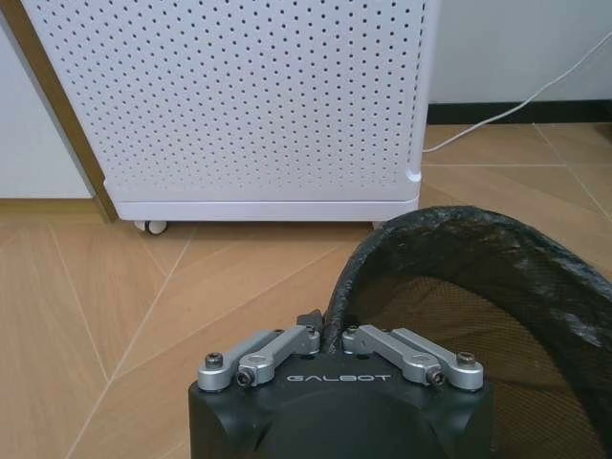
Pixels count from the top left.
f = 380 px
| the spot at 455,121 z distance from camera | 41.8 in |
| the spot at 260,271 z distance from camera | 27.0 in |
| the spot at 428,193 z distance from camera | 32.2 in |
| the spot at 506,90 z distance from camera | 39.7 in |
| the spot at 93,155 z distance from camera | 28.2 in |
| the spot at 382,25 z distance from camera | 18.8 in |
